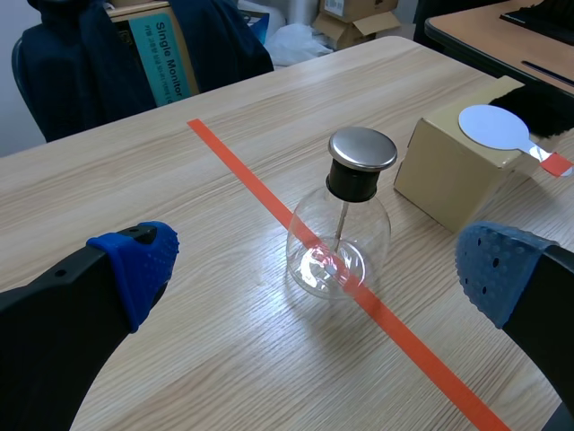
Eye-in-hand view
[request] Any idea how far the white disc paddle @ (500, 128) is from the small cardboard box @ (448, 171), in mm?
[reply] 63 millimeters
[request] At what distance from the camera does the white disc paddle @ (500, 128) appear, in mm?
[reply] 352 millimeters
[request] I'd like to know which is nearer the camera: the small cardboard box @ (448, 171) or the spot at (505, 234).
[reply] The spot at (505, 234)
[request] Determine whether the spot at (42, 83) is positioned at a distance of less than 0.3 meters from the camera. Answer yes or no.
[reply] No
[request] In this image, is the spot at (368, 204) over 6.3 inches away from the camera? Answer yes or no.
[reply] Yes
